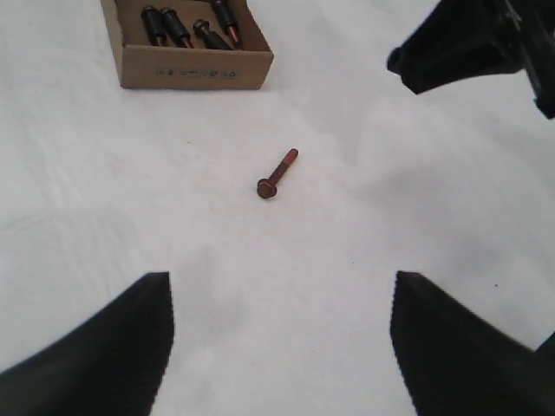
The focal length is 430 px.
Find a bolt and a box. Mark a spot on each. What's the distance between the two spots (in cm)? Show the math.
Bolt: at (276, 174), depth ≈ 40.6 cm
Box: at (196, 68), depth ≈ 41.3 cm
Gap across the image ≈ 12.8 cm
Depth gap = 41.3 − 40.6 = 0.7 cm
Total distance = √(gap across the image² + depth gap²) = √(12.8² + 0.7²) = 12.8 cm
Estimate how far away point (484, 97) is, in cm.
62.2
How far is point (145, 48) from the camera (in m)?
0.375
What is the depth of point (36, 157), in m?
0.346
